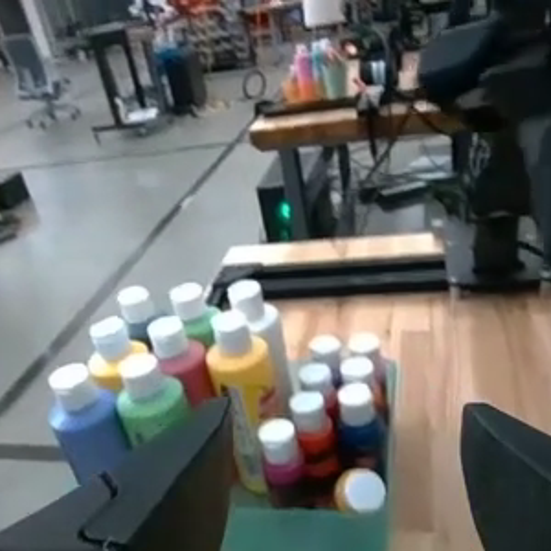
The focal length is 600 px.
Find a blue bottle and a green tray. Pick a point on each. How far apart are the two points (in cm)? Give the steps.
Blue bottle: at (83, 414), depth ≈ 42.2 cm
Green tray: at (316, 539), depth ≈ 42.5 cm
Difference in the image plane ≈ 18.9 cm
Depth difference = 42.5 − 42.2 = 0.3 cm
Distance = √(difference in the image plane² + depth difference²) = √(18.9² + 0.3²) = 18.9 cm
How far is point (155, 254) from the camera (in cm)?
314.7
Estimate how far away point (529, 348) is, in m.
0.635
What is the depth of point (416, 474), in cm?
51.0
